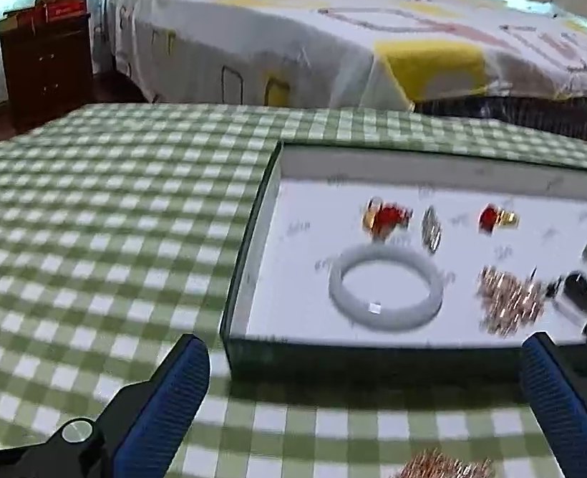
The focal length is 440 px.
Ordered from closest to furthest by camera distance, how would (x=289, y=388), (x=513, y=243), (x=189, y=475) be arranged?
(x=189, y=475) → (x=289, y=388) → (x=513, y=243)

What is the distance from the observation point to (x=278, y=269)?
0.910 ft

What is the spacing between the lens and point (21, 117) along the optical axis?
174.6cm

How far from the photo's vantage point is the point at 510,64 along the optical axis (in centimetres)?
65.3

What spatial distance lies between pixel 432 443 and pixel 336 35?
1.805 feet

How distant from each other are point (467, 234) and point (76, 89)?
2059 millimetres

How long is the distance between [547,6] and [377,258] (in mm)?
1824

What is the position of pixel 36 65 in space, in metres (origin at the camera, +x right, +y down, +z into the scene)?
(-1.213, -0.758, 1.660)

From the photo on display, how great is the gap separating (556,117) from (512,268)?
750 mm

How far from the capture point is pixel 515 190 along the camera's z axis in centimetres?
35.2

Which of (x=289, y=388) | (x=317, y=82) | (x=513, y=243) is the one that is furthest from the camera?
(x=317, y=82)

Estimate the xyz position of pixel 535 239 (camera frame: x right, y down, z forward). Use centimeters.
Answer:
(18.4, 0.1, 30.3)

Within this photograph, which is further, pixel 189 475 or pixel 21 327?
pixel 21 327

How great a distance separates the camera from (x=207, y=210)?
1.103 ft

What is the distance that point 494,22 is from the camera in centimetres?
94.6

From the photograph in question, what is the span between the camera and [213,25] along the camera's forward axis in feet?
2.890

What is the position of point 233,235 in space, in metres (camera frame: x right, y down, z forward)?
(-0.042, -0.002, 0.310)

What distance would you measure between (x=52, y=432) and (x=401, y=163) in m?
0.315

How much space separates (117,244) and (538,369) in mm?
280

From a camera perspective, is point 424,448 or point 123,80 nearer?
point 424,448

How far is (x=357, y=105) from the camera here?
565mm

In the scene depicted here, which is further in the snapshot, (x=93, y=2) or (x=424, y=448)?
(x=93, y=2)

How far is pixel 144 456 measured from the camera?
7.8 cm
